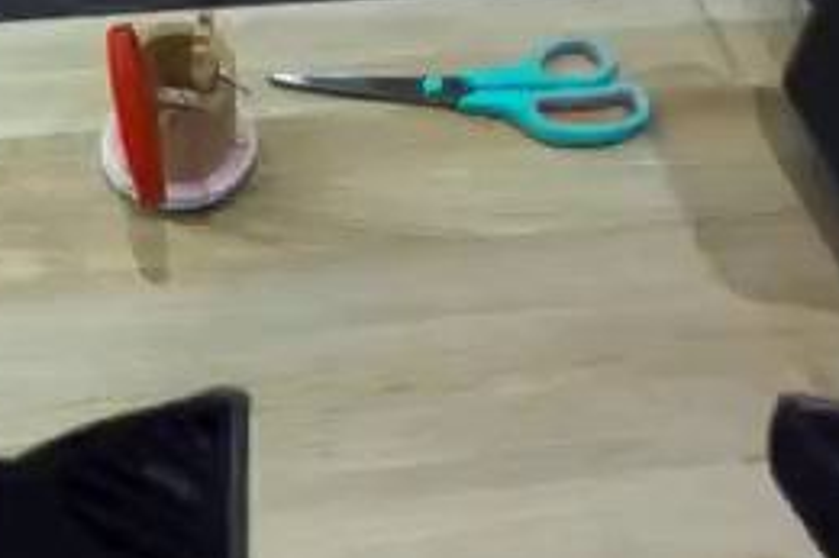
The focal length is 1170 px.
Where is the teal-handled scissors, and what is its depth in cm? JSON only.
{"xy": [530, 95], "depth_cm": 64.3}
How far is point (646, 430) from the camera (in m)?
0.547
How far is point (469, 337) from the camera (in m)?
0.572
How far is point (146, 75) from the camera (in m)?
0.492
